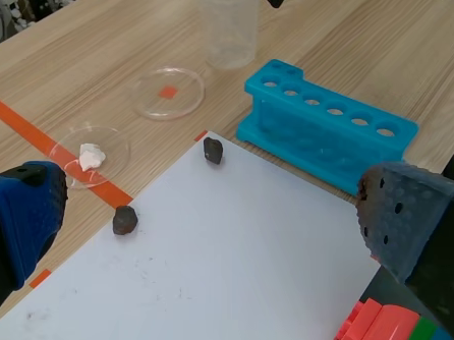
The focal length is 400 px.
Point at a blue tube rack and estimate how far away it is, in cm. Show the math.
Pixel: (323, 131)
Edge pixels: (302, 168), (337, 94)
Apparent size = sqrt((337 - 302)^2 + (168 - 94)^2) = 82 px
True size ≈ 7.4 cm
Distance = focal length * true size / apparent size = 400 * 7.4 / 82 = 36.1 cm
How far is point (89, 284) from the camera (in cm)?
34.2
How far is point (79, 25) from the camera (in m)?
0.626
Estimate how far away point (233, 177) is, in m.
0.398
